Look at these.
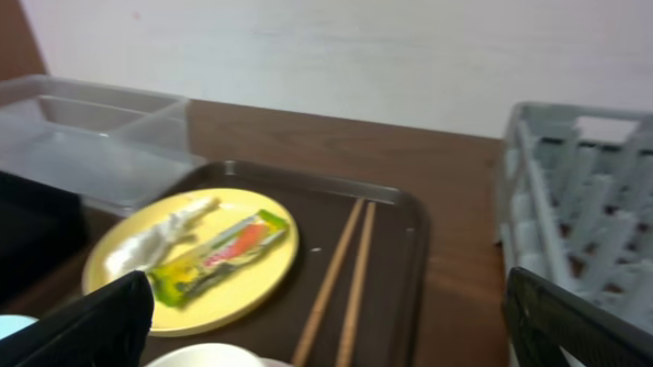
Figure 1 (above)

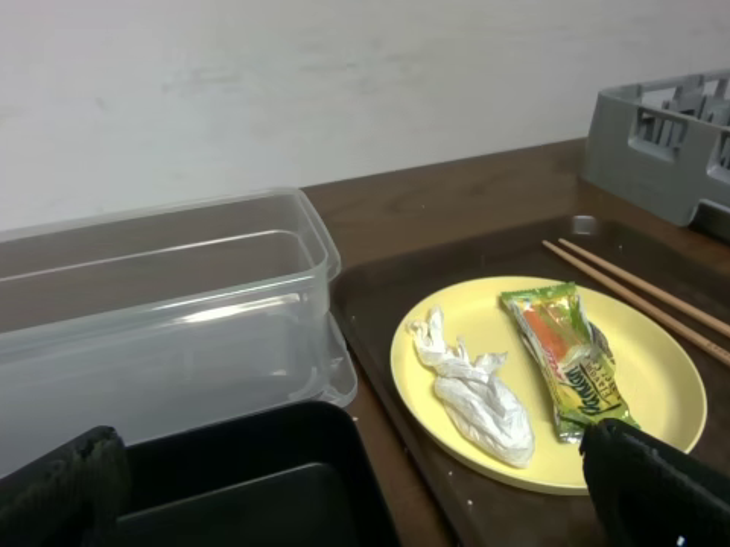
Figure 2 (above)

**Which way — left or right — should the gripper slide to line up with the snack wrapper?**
right

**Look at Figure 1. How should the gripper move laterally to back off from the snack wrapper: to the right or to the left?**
right

